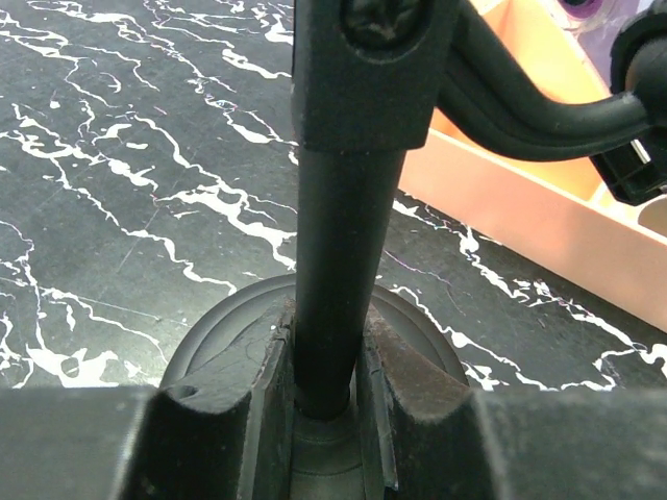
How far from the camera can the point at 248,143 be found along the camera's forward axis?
263mm

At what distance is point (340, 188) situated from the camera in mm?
71

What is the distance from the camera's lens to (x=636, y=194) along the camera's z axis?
11.5cm

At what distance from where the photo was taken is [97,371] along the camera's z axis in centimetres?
16.7

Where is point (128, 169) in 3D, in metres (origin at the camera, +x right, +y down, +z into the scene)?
(-0.109, -0.043, 0.240)

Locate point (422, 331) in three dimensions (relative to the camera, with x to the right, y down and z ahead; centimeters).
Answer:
(3.6, 3.3, 18.0)

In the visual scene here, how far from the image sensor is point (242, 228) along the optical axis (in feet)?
0.720

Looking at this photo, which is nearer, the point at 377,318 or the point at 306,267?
the point at 306,267

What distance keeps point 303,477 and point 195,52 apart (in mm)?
301

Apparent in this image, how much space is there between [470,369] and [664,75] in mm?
134

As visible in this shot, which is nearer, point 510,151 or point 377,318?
point 510,151

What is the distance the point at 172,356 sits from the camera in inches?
6.77

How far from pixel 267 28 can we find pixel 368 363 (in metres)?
0.333

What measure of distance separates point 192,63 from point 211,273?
0.188 meters

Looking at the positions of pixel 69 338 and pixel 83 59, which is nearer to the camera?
pixel 69 338

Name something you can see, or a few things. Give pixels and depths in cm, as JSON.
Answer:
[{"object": "marbled counter", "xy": [56, 156], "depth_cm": 24.2}, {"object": "phone stand", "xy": [344, 261], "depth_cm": 8.4}]

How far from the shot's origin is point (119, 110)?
0.895ft

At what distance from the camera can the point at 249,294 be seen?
0.614 feet
